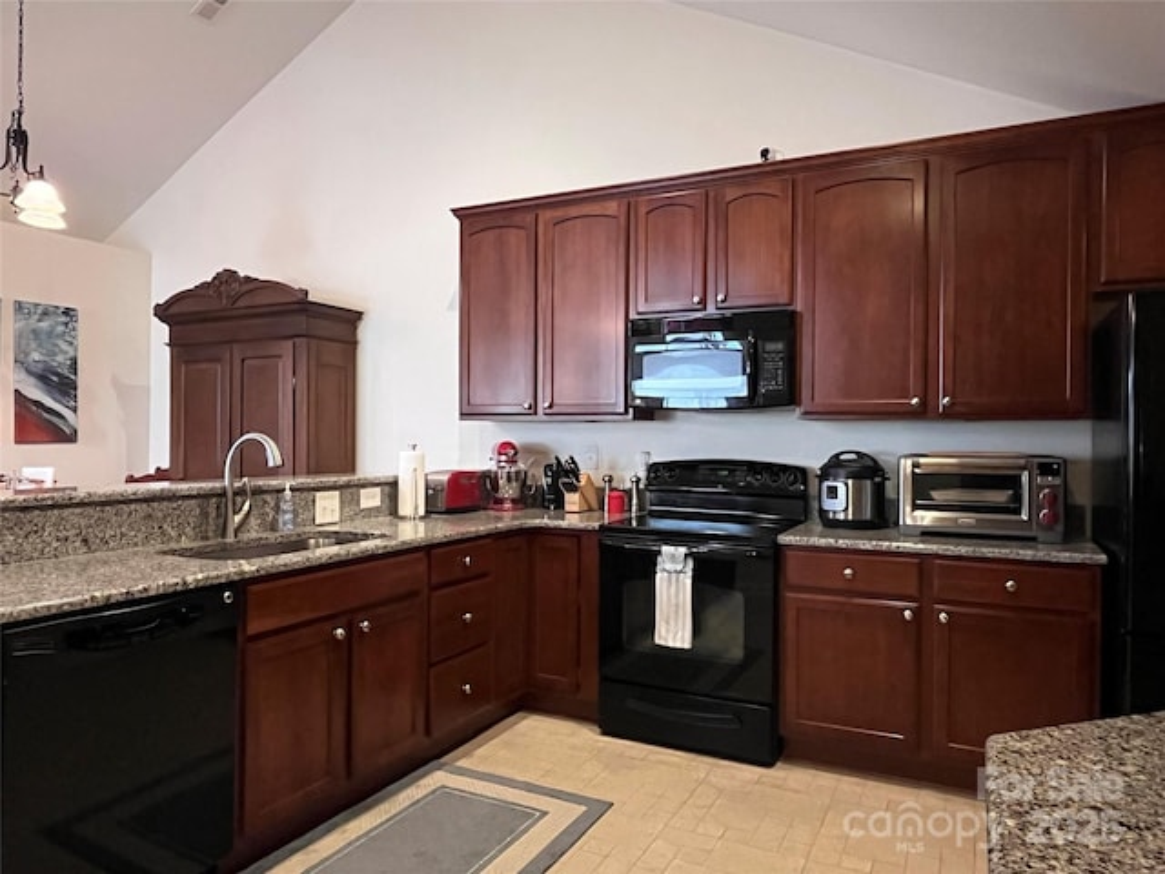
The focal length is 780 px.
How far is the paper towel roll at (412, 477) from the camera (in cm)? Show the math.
Opposite edges: (411, 444), (411, 519)
Actual size ≈ 34.1 cm
Size in pixels = 519 - 444 = 75 px
Depth = focal length × actual size / size in pixels = 780 × 34.1 / 75 = 354.6 cm
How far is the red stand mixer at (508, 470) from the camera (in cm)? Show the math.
Opposite edges: (507, 439), (507, 510)
Actual size ≈ 36.6 cm
Size in pixels = 510 - 439 = 71 px
Depth = focal length × actual size / size in pixels = 780 × 36.6 / 71 = 402.1 cm
